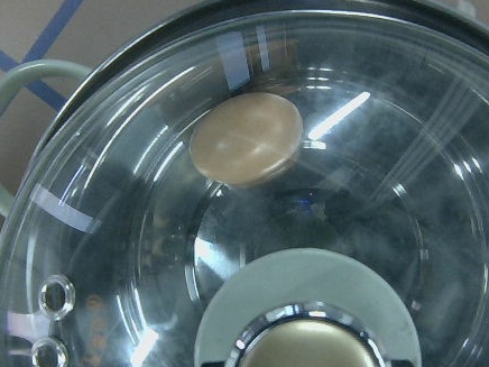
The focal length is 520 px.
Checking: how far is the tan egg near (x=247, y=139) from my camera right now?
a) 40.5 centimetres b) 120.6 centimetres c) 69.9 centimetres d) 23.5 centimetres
d
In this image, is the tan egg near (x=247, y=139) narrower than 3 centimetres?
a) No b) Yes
a
